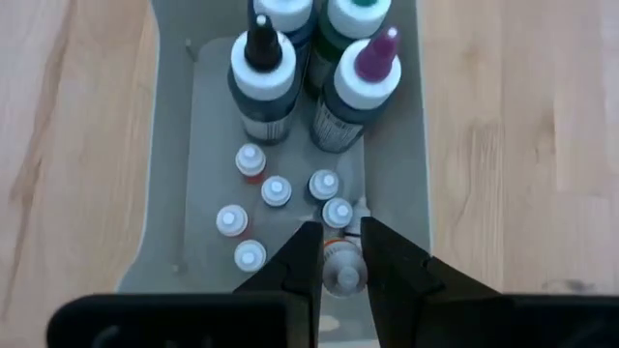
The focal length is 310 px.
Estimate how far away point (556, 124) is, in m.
0.254
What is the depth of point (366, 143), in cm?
22.3
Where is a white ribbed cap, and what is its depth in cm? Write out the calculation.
Position in the image: (355, 19)
Edge pixels: (329, 19), (383, 19)
Size in pixels = 383 - 329 = 54 px
Real size ≈ 2.4 cm
Depth = focal length * real size / size in pixels = 310 * 2.4 / 54 = 13.8 cm
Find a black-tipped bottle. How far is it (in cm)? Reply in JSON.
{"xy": [263, 58], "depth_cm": 12.3}
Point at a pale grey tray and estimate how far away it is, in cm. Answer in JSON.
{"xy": [184, 264], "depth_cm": 20.3}
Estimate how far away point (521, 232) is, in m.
0.236
